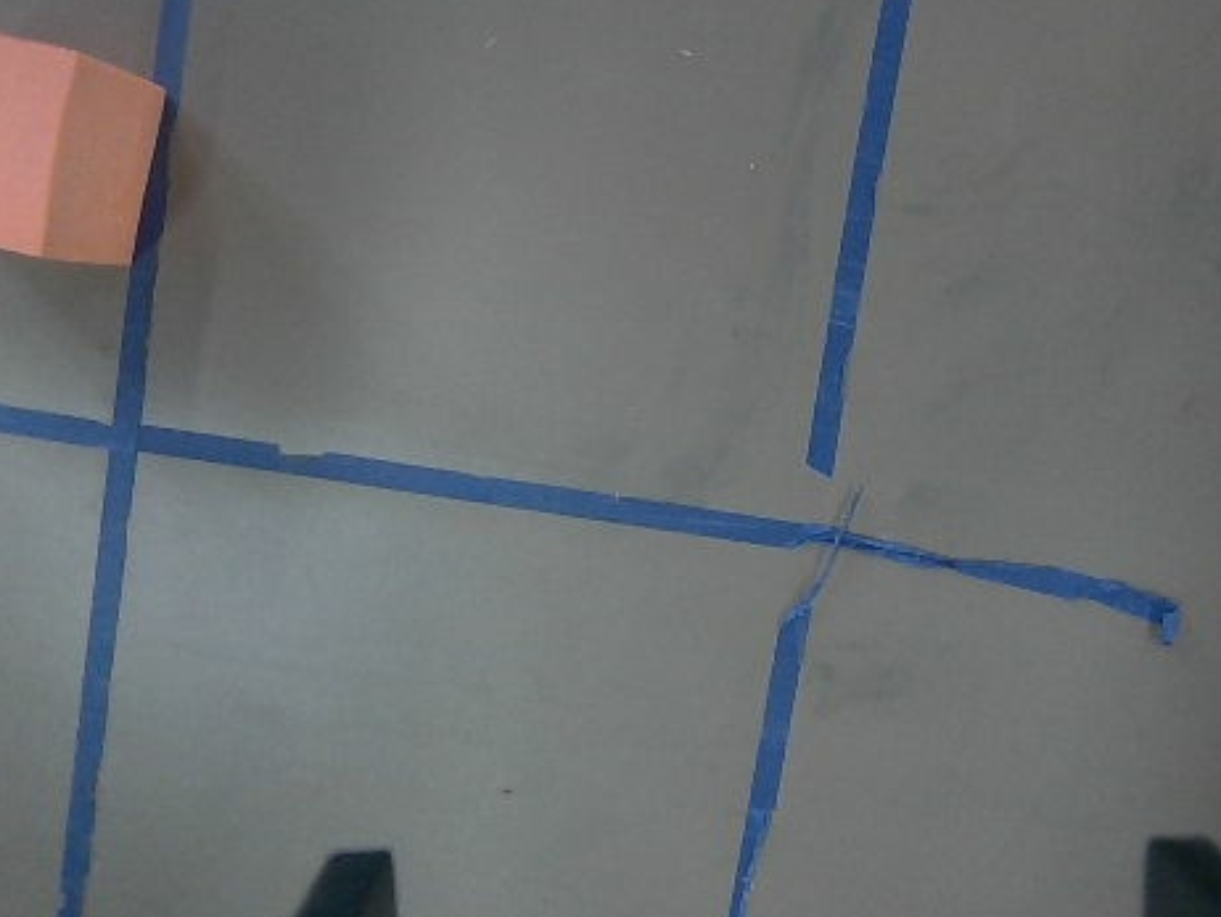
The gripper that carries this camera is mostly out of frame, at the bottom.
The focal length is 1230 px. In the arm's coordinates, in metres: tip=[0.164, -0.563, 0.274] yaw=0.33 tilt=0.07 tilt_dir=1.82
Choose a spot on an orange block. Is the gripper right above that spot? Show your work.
Orange block: pixel (11, 144)
Going straight down, the gripper lands at: (709, 571)
Offset right in the image ≈ -0.204 m
Offset up in the image ≈ 0.142 m
Image right, in the arm's axes = (cos(yaw), sin(yaw)) = (cos(0.33), sin(0.33)) = (0.946, 0.324)
Image up, in the arm's axes = (-sin(yaw), cos(yaw)) = (-0.324, 0.946)
Move = offset right × image right + offset up × image up = -0.204 × (0.946, 0.324) + 0.142 × (-0.324, 0.946) = (-0.239, 0.068) m
New position = tip + move = (0.164, -0.563) + (-0.239, 0.068) = (-0.075, -0.495) m
Length of the move = √((-0.239)² + 0.068²) = 0.248 m
Lined up (within 0.02 m)? 0.248 ≥ 0.02, so no
